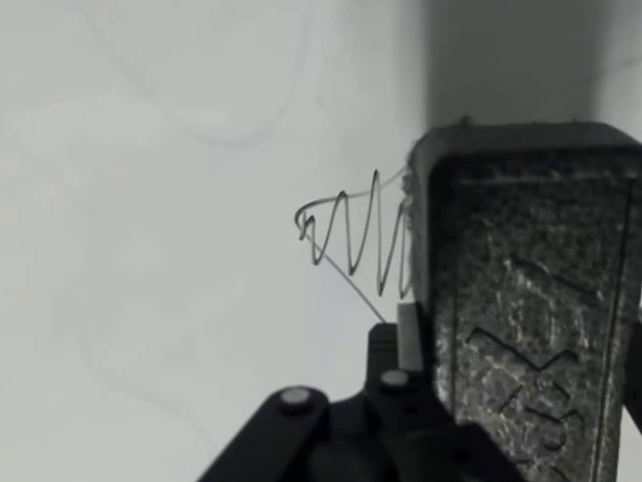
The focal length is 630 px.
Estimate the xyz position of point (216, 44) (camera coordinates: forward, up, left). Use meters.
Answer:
(0.237, 0.071, 0.037)

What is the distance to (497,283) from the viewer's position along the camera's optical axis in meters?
0.146

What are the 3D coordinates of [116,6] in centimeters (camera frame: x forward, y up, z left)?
(24.2, 8.4, 7.2)

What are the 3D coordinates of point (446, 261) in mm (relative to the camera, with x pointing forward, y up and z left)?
(146, -5, -29)

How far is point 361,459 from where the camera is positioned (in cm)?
11.7

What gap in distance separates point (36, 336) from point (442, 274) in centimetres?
18.7

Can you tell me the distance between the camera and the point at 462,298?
0.484 feet

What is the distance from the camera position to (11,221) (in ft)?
0.859

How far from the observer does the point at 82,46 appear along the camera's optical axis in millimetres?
246

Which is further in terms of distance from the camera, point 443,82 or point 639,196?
point 443,82

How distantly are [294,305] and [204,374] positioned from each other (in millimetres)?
47

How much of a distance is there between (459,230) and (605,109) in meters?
0.105

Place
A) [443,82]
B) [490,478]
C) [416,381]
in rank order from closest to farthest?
[490,478] < [416,381] < [443,82]

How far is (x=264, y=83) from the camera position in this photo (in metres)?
0.235

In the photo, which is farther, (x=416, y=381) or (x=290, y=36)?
(x=290, y=36)

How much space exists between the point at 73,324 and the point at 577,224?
201 mm

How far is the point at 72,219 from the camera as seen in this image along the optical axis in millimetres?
257

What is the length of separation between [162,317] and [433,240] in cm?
14.4

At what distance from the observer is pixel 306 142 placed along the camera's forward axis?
0.772 feet

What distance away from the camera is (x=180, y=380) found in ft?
0.847

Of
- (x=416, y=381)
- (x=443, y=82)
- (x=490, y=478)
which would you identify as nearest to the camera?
(x=490, y=478)

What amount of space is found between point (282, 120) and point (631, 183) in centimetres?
13.2

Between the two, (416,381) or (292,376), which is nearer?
(416,381)
